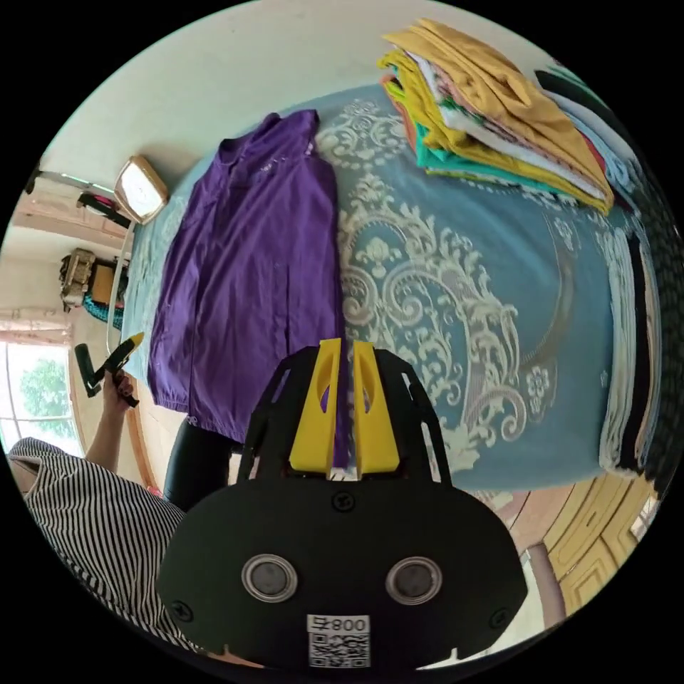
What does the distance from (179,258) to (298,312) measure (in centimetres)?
38.5

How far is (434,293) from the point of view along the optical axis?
0.19 metres

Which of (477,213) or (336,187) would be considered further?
(336,187)

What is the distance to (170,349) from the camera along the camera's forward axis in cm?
31.4

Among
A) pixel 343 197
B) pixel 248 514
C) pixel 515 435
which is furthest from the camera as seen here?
pixel 343 197

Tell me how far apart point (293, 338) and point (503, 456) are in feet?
0.90

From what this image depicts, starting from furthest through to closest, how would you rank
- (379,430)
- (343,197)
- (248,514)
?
(343,197) → (379,430) → (248,514)

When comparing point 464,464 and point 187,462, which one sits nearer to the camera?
point 464,464

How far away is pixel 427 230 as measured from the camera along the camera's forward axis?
189 millimetres

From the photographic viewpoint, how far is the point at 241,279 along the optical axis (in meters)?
0.27

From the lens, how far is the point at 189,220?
1.144 ft

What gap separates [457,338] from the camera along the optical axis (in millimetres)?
179

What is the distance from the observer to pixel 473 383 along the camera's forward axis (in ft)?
0.56

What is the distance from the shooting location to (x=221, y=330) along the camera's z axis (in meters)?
0.28

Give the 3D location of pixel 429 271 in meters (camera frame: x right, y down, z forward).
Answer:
(0.088, -0.080, 0.189)

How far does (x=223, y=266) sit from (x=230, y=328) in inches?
4.26

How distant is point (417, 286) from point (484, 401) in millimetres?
135

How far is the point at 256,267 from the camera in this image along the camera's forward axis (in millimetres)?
256

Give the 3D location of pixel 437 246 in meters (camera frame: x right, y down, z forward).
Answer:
(0.100, -0.109, 0.186)

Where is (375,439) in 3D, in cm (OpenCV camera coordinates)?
(1.1, 3.3, 6.7)

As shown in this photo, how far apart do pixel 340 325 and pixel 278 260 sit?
0.13 meters

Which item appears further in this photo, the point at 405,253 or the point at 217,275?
the point at 217,275

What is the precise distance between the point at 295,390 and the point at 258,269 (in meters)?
0.24
